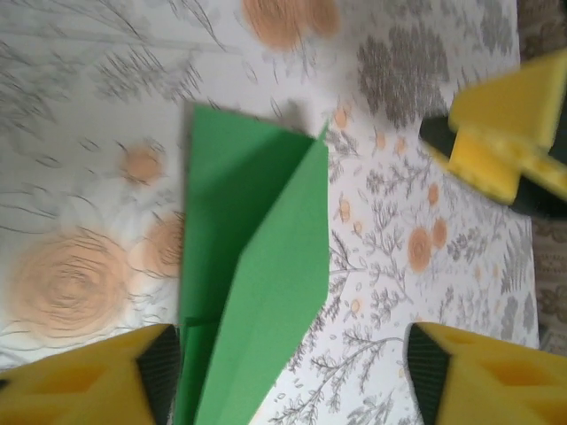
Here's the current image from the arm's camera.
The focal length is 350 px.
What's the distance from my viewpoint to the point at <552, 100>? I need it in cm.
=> 12 cm
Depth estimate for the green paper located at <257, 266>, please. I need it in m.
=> 0.17 m
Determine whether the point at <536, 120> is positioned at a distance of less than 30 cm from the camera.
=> yep
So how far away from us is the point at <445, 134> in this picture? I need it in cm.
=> 18 cm
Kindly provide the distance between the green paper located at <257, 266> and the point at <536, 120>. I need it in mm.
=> 126 mm
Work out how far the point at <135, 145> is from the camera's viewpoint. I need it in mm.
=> 144 mm
